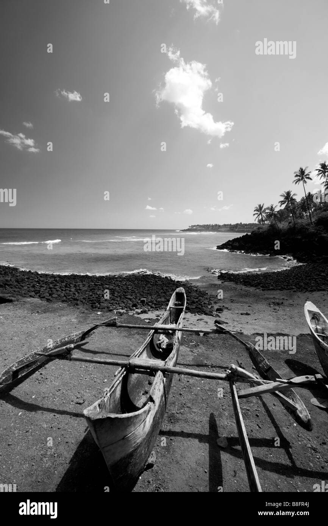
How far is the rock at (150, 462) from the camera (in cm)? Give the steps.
Edge pixels: (154, 451), (145, 470)
Real size ≈ 41.3 cm
Size in the image = √((154 − 145)² + (470 − 451)²) = 21 px
Focal length ≈ 190 px
Depth = focal length × real size / size in the image = 190 × 41.3 / 21 = 373.7 cm
